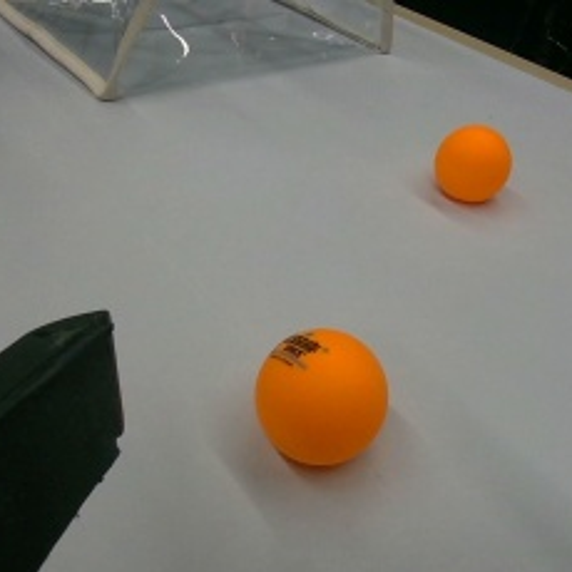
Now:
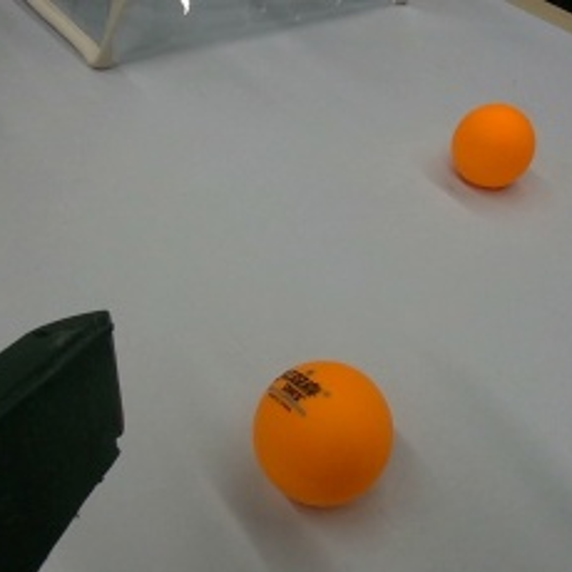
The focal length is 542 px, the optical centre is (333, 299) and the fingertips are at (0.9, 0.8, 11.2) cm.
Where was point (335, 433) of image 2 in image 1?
[333, 386]
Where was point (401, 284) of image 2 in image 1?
[391, 283]
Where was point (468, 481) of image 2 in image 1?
[460, 452]
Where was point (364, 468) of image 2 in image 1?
[361, 425]
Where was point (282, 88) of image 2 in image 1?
[275, 118]
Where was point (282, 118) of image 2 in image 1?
[275, 142]
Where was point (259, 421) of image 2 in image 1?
[262, 380]
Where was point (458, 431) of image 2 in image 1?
[449, 409]
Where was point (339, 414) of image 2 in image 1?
[337, 368]
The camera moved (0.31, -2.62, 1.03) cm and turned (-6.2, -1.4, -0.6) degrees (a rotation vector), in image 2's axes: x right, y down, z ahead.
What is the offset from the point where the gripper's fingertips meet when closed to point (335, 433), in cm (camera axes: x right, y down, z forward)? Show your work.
Same point in image 1: (333, 386)
Lens distortion: small
With the camera's turn undone = (333, 386) rotated by (6.2, 1.4, 0.6) degrees = (346, 327)
Parallax in y = 327 − 433 = -106 px
Pixels from centre = 327 − 299 = 28 px
Depth = (focal length × move down − pixels from centre × move ahead) / parallax = (542 × (-2.62) − 28 × 1.03) / (-106) = (-1420.04 − 28.84) / (-106) = -1448.88 / (-106) = 13.7 cm
Right of the camera = (x − centre x) × depth / focal length = (335 − 333) × 13.7 / 542 = 0.1 cm
Down from the camera = (y − centre y) × depth / focal length = (433 − 299) × 13.7 / 542 = 3.4 cm
Offset = (right, down, depth) − fingertips = (0.1, 3.4, 13.7) − (0.9, 0.8, 11.2) = (-0.8, 2.6, 2.5) cm
If I closed now, would that point be between the fingertips? no
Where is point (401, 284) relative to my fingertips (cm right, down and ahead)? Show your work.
Same point in image 1: (391, 283)
Lens distortion: small
With the camera's turn undone = (391, 283) rotated by (6.2, 1.4, 0.6) degrees = (406, 224)
Parallax in y = 224 − 284 = -60 px
Pixels from centre = 224 − 299 = -75 px
Depth = (focal length × move down − pixels from centre × move ahead) / parallax = (542 × (-2.62) − (-75) × 1.03) / (-60) = (-1420.04 − (-77.25)) / (-60) = -1342.79 / (-60) = 22.4 cm
Right of the camera = (x − centre x) × depth / focal length = (401 − 333) × 22.4 / 542 = 2.8 cm
Down from the camera = (y − centre y) × depth / focal length = (284 − 299) × 22.4 / 542 = -0.6 cm
Offset = (right, down, depth) − fingertips = (2.8, -0.6, 22.4) − (0.9, 0.8, 11.2) = (1.9, -1.4, 11.2) cm
If I closed now, would that point be between the fingertips? no
